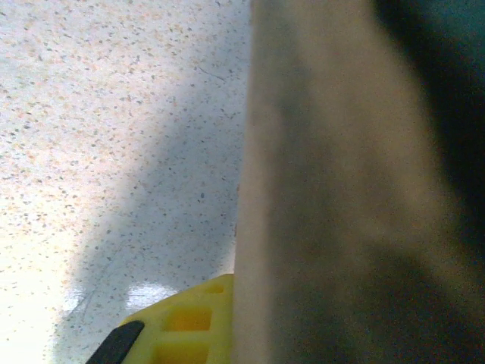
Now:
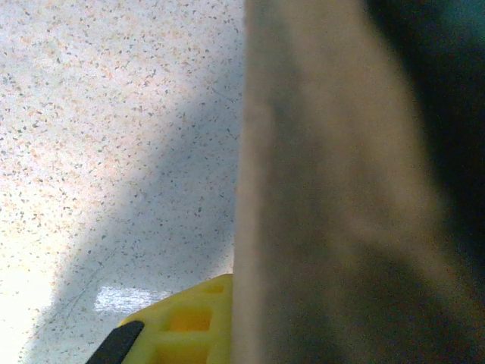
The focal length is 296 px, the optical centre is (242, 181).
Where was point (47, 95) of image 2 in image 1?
[33, 94]
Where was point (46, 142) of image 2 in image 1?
[39, 142]
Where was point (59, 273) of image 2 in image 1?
[70, 271]
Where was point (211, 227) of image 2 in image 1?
[217, 212]
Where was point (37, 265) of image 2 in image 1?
[48, 265]
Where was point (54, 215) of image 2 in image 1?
[57, 214]
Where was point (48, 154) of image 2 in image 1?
[43, 154]
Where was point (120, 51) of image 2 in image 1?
[100, 41]
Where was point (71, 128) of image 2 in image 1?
[62, 125]
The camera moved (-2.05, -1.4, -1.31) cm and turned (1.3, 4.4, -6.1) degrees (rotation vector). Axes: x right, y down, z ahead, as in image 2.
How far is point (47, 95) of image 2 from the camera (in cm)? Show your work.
Same point in image 1: (33, 94)
Lens distortion: small
Without the rotation = (33, 94) rotated by (-1.3, -4.4, 6.1) degrees = (10, 72)
Parallax in x = 10 - 47 = -37 px
Pixels from centre = 10 - 242 = -232 px
Depth = (focal length * move right - pixels from centre * move ahead) / parallax = (296 * (-2.05) - (-232) * (-1.31)) / (-37) = (-606.8 - 303.92) / (-37) = -910.72 / (-37) = 24.6 cm
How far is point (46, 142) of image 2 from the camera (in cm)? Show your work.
Same point in image 1: (39, 142)
Lens distortion: small
Without the rotation = (39, 142) rotated by (-1.3, -4.4, 6.1) degrees = (10, 123)
Parallax in x = 10 - 46 = -36 px
Pixels from centre = 10 - 242 = -232 px
Depth = (focal length * move right - pixels from centre * move ahead) / parallax = (296 * (-2.05) - (-232) * (-1.31)) / (-36) = (-606.8 - 303.92) / (-36) = -910.72 / (-36) = 25.3 cm
